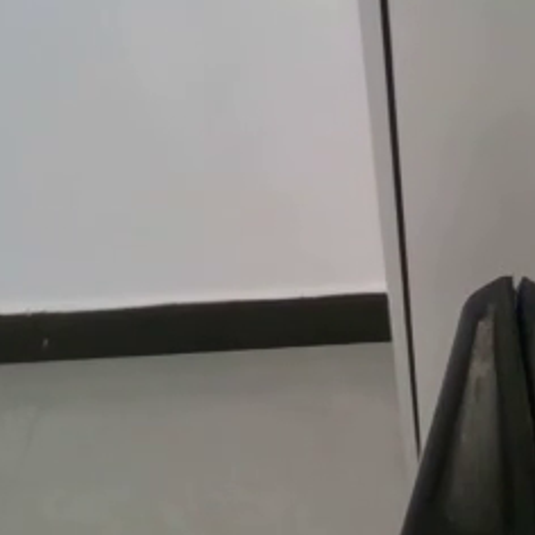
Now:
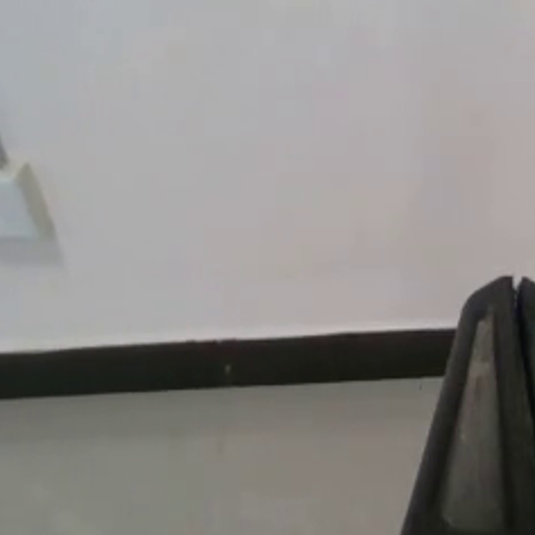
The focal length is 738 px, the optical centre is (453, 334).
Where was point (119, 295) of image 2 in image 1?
out of view
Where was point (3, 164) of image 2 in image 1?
out of view
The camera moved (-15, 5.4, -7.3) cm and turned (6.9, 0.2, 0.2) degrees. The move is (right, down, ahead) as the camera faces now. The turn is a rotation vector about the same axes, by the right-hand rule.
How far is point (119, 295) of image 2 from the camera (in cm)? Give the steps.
Same point in image 1: out of view, so can't triangulate
Estimated depth ≈ 65.2 cm
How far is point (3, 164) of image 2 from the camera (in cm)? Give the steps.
Same point in image 1: out of view, so can't triangulate
Estimated depth ≈ 56.9 cm
